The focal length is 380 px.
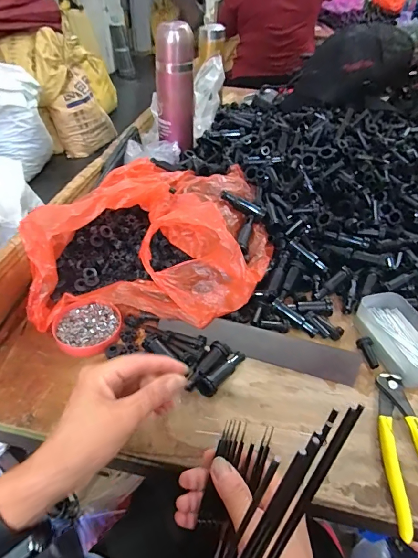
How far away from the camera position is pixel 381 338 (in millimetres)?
459

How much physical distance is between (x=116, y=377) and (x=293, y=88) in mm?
714

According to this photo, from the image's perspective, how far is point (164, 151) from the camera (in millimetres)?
711

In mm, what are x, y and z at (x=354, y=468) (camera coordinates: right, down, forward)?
(140, 184, 349)

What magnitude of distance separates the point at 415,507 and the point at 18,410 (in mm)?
398

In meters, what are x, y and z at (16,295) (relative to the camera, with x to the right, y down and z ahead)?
(-0.242, 0.022, 0.469)

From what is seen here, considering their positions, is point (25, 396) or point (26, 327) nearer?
point (25, 396)

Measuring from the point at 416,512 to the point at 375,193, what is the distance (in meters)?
0.456

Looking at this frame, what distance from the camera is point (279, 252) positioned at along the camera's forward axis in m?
0.548

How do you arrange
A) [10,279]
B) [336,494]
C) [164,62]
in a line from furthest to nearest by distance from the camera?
[164,62], [10,279], [336,494]

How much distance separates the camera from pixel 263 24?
1.757m

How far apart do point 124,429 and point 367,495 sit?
0.232 m

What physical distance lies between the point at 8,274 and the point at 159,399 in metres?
0.267

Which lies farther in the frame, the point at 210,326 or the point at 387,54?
the point at 387,54

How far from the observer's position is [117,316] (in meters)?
0.476

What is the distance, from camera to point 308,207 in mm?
576

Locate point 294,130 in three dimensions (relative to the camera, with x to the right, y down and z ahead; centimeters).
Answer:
(14.5, -24.7, 66.8)

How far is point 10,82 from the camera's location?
7.087ft

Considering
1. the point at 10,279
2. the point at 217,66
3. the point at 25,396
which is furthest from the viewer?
the point at 217,66

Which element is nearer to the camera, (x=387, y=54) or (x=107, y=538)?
(x=107, y=538)

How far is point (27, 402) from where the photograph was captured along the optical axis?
1.273 ft

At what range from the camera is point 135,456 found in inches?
13.74

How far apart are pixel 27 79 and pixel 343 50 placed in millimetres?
2061
